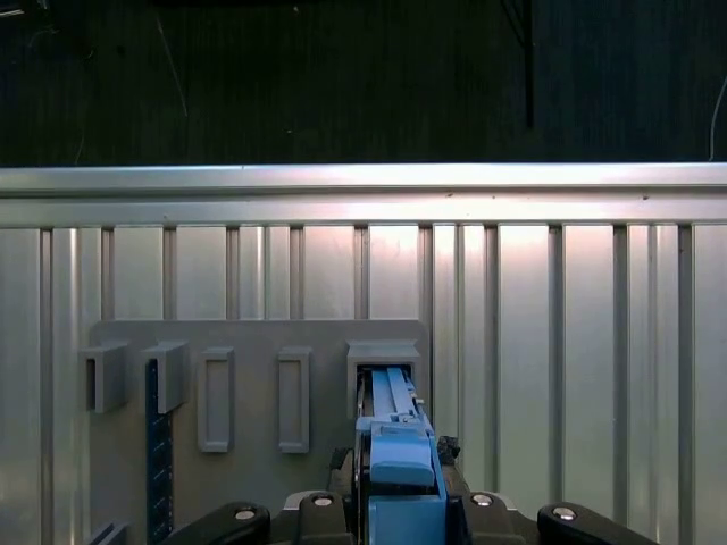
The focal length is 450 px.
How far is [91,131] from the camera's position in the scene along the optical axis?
1106 mm

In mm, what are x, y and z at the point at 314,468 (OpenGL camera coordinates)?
(-30, -114, -267)

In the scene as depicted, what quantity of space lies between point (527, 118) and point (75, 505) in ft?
3.683

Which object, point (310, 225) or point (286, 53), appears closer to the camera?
point (310, 225)

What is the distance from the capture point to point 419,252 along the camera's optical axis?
27.6 cm

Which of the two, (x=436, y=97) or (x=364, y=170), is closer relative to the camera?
(x=364, y=170)

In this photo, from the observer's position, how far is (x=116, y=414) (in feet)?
0.887

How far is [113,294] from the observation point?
277mm

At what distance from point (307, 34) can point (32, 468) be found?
107.9 cm

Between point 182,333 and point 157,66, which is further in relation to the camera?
point 157,66

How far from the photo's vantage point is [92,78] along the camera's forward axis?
1102 millimetres

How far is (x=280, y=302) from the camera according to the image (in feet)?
0.904

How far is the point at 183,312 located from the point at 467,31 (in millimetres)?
1079

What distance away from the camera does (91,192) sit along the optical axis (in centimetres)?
27.6

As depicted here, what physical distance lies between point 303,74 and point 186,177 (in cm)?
92.1

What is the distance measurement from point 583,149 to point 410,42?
19.40 inches

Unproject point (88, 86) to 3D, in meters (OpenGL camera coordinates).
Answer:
(-0.685, 0.473, -1.103)

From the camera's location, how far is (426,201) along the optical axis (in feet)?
0.902

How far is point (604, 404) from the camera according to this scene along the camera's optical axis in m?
0.273

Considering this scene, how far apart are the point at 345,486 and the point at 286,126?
1073mm

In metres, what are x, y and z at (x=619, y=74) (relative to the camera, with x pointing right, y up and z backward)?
(0.626, 0.497, -1.087)
